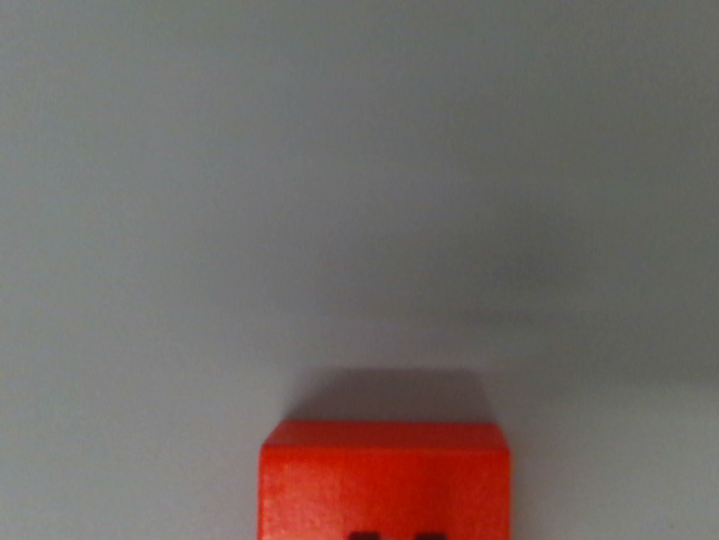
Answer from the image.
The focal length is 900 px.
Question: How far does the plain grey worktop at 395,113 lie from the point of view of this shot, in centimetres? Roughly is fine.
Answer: The depth is 17 centimetres.

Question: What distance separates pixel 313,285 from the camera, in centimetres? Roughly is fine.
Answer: Roughly 18 centimetres from the viewpoint.

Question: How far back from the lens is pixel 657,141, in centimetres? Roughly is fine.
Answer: 17 centimetres or so.

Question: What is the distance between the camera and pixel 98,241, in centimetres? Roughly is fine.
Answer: Estimated at 18 centimetres.

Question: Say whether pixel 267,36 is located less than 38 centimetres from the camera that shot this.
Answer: Yes

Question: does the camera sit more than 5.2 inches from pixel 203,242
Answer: Yes

